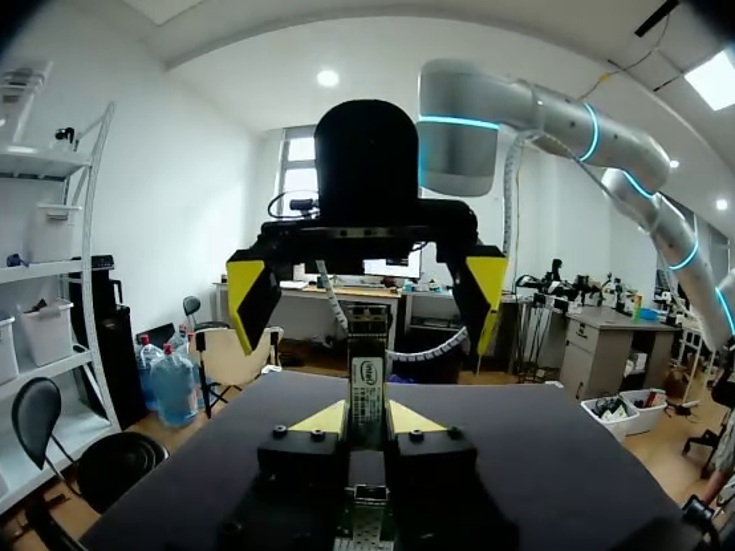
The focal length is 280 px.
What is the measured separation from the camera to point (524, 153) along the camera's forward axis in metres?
2.567

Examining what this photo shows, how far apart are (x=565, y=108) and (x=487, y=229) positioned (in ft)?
8.947

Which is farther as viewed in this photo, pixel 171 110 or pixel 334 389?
pixel 171 110

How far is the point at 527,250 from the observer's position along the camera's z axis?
2617 mm

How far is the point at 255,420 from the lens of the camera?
0.375 metres

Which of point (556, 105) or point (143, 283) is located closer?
point (556, 105)

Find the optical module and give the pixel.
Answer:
(368, 371)

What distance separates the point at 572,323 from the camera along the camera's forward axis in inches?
61.84

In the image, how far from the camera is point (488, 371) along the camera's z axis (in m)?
2.502

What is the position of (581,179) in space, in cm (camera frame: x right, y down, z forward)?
(239.9, -113.7, 232.8)

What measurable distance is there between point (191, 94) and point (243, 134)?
974mm

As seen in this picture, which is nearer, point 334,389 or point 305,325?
point 334,389

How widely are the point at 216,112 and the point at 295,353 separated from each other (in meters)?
2.746

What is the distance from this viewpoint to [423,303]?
2776 millimetres

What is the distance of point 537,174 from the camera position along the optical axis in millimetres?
2530

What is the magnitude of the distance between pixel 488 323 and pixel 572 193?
332.2 cm

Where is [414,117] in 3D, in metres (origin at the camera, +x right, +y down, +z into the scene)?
(0.499, -1.700, 2.622)

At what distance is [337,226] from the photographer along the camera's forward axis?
0.584 feet
